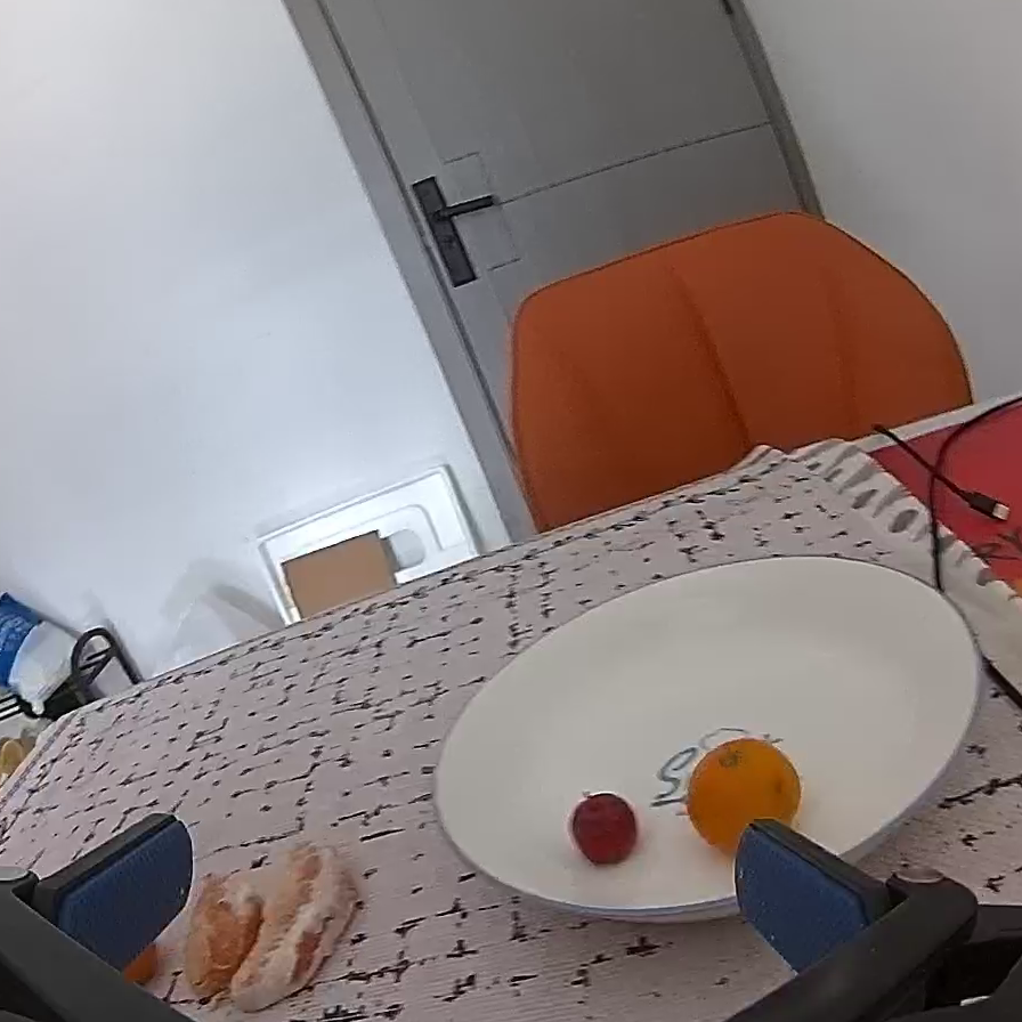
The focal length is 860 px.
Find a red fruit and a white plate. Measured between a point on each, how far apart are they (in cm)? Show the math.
Red fruit: at (602, 825), depth ≈ 28.3 cm
White plate: at (849, 665), depth ≈ 31.7 cm
Difference across the image ≈ 11.9 cm
Depth difference = 31.7 − 28.3 = 3.4 cm
Distance = √(difference across the image² + depth difference²) = √(11.9² + 3.4²) = 12.4 cm
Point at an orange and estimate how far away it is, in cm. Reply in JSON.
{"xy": [741, 784], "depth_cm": 25.7}
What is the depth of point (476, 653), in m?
0.484
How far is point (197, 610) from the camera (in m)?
1.866
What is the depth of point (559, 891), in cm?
25.2
